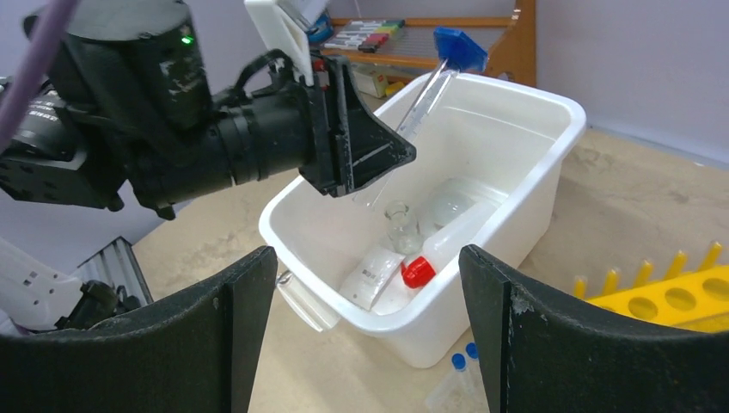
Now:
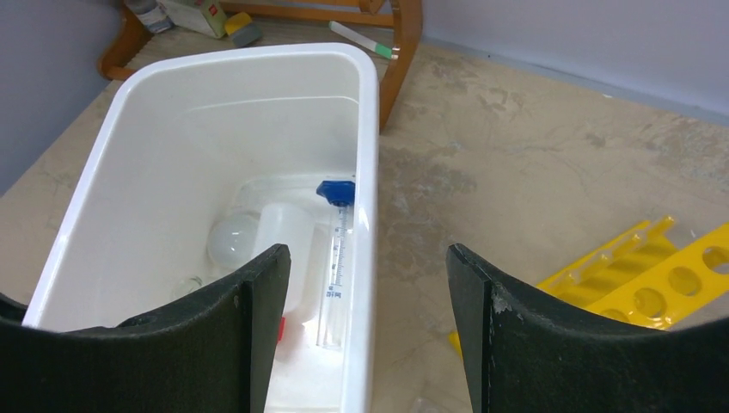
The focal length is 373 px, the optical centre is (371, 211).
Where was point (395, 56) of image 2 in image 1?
hidden
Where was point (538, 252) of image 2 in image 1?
[603, 275]
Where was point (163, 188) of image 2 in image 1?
hidden
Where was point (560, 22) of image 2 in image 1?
[652, 100]
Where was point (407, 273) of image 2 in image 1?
hidden
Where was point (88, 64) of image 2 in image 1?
hidden
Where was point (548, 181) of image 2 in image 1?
[623, 222]
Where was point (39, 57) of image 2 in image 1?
hidden
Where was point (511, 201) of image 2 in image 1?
[585, 233]
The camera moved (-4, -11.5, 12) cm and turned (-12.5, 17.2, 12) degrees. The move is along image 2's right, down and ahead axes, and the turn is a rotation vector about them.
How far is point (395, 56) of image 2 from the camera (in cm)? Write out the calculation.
In image 1: hidden, so can't triangulate
Depth: about 46.3 cm
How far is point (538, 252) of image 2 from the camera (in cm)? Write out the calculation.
In image 1: (603, 275)
Lens distortion: small
Without the rotation = (603, 275) rotated by (12.5, -17.2, -12) degrees = (468, 158)
Disparity in y = 158 - 252 = -94 px
Pixels from centre = 158 - 211 = -53 px
Depth = (focal length * move down - pixels from centre * move ahead) / disparity = (373 * (-11.5) - (-53) * 12) / (-94) = (-4289.5 - (-636)) / (-94) = -3653.5 / (-94) = 38.9 cm
